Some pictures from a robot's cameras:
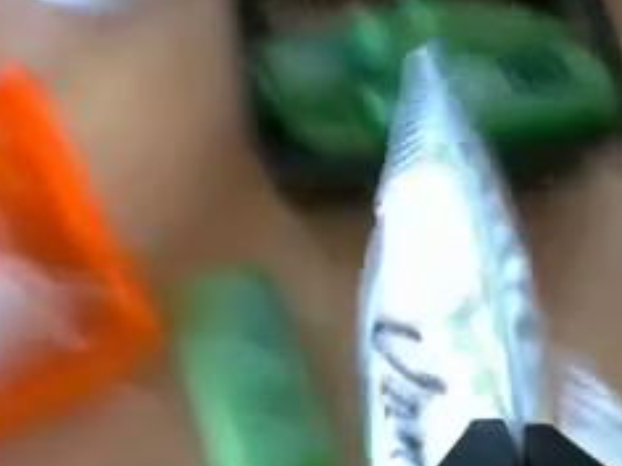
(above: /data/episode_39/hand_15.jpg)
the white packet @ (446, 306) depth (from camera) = 13.4 centimetres
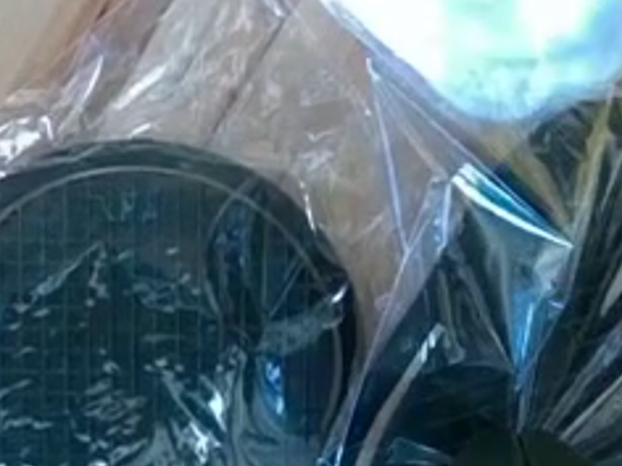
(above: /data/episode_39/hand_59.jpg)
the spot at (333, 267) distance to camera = 14.2 centimetres
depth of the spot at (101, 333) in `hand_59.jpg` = 14.1 centimetres
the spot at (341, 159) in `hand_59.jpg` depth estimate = 15.3 centimetres
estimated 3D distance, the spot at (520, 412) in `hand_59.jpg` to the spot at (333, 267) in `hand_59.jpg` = 4.3 centimetres
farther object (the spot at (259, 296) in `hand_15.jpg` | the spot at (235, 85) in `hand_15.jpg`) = The spot at (235, 85) in `hand_15.jpg`
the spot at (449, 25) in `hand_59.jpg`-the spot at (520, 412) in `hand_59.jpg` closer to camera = The spot at (520, 412) in `hand_59.jpg`
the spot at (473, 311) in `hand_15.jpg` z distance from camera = 12.8 centimetres
